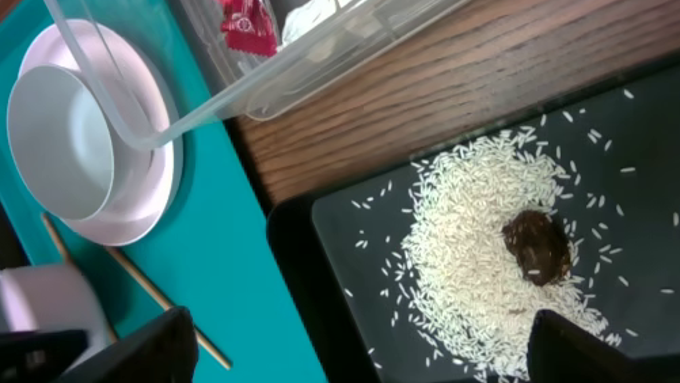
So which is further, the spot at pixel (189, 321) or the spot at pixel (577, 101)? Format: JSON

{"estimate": "spot at pixel (577, 101)"}

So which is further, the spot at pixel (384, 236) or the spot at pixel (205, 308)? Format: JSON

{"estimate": "spot at pixel (205, 308)"}

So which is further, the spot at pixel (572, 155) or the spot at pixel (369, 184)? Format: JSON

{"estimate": "spot at pixel (369, 184)"}

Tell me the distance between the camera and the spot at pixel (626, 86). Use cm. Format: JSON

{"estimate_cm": 21.0}

